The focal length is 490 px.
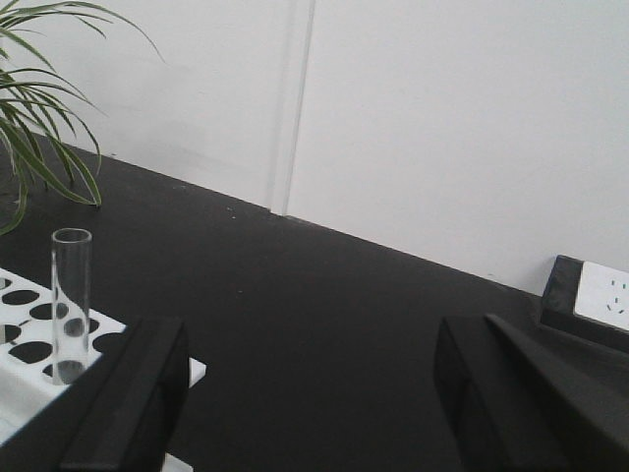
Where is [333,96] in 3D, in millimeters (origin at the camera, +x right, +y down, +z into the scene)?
(29, -196, 769)

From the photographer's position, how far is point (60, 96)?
1.03m

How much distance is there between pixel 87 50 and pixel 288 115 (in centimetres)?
46.8

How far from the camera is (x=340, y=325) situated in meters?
0.55

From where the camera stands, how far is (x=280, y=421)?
40.1 centimetres

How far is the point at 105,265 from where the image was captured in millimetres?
595

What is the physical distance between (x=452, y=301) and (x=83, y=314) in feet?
1.64

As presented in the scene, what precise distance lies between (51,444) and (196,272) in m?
0.56

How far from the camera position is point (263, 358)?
1.559 ft

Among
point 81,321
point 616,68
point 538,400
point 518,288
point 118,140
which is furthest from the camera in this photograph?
point 118,140

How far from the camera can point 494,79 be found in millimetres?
662

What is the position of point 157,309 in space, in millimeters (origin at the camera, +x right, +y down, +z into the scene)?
(-170, 96, 525)

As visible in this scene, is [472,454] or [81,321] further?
[81,321]

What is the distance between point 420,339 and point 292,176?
1.282ft

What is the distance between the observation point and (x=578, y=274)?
64.9 centimetres

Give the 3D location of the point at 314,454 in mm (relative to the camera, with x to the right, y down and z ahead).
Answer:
(0, 180, 374)

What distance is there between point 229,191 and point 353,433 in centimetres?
58.9

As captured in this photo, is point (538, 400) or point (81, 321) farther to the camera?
point (81, 321)

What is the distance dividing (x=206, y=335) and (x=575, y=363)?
0.41 m

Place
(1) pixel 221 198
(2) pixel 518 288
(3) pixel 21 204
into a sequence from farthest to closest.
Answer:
(1) pixel 221 198, (2) pixel 518 288, (3) pixel 21 204

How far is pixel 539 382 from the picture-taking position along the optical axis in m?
0.08

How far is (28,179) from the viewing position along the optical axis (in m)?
0.82

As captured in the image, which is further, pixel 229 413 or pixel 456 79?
pixel 456 79
